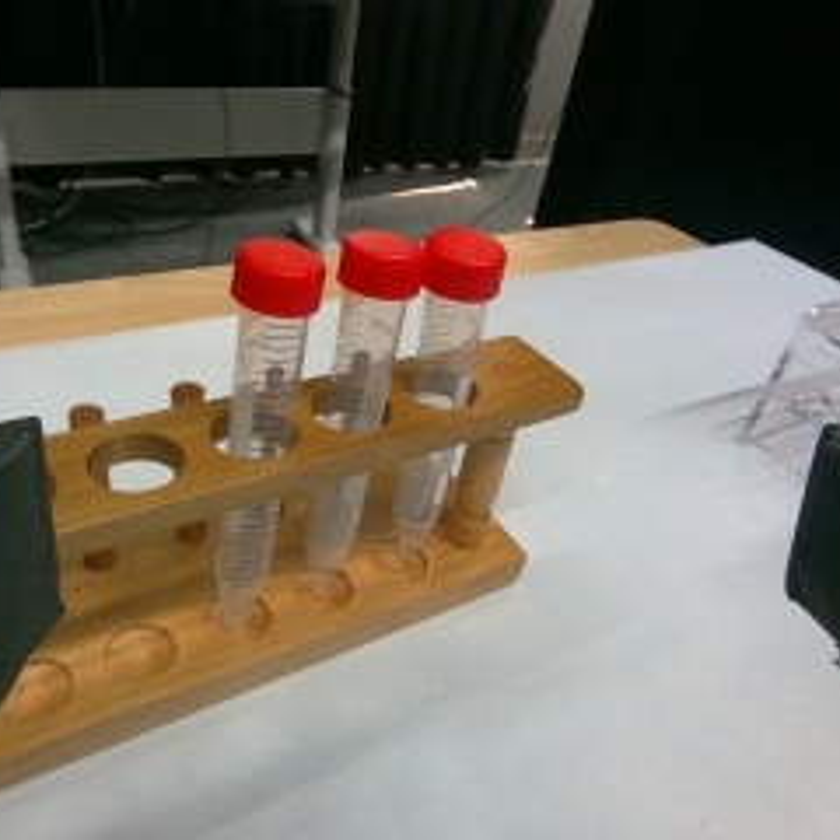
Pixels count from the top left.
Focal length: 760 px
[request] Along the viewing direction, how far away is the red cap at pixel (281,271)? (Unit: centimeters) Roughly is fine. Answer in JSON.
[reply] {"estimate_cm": 17}
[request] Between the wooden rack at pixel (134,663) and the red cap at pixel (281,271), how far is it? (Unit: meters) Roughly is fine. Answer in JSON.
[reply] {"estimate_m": 0.12}
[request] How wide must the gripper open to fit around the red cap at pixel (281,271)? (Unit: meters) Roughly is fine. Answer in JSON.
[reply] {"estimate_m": 0.02}
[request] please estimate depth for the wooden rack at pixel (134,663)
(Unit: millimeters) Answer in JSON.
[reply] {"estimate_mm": 220}
